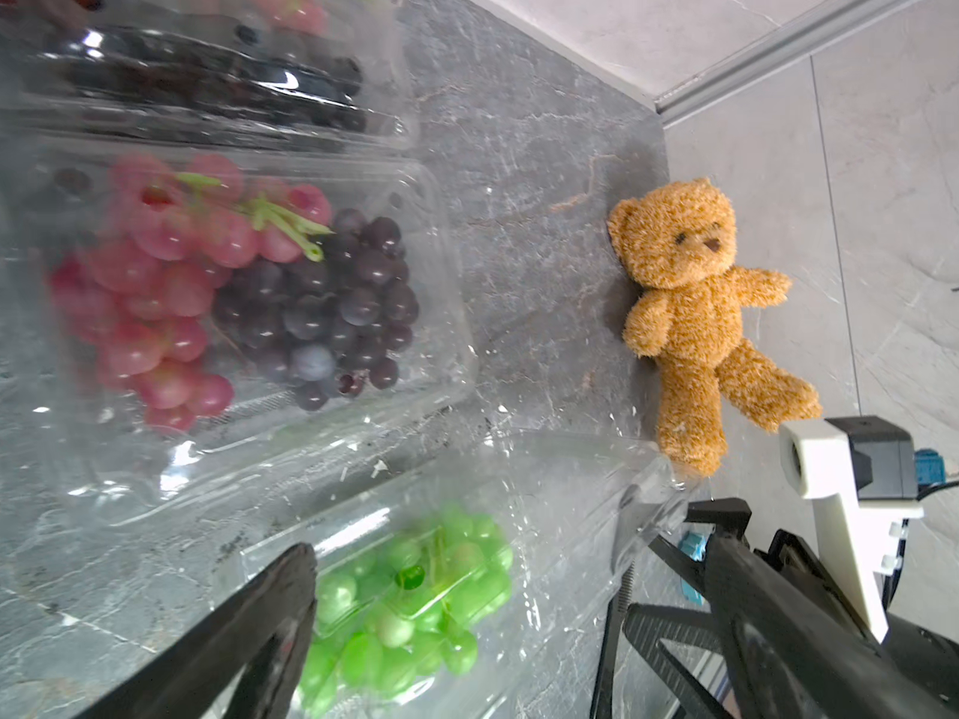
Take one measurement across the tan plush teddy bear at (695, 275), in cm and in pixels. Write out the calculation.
True size ~ 26.2 cm
Edge pixels: (665, 187), (742, 413)
Apparent size = sqrt((742 - 665)**2 + (413 - 187)**2) = 239 px
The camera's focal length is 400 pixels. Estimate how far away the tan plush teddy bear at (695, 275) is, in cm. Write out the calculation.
Distance from the camera = focal length * true size / apparent size = 400 * 26.2 / 239 = 43.8 cm
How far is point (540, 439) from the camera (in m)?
0.36
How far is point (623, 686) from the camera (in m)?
0.41
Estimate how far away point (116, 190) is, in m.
0.14
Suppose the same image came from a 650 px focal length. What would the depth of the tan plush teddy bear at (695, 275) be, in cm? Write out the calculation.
Distance from the camera = focal length * true size / apparent size = 650 * 26.2 / 239 = 71.3 cm
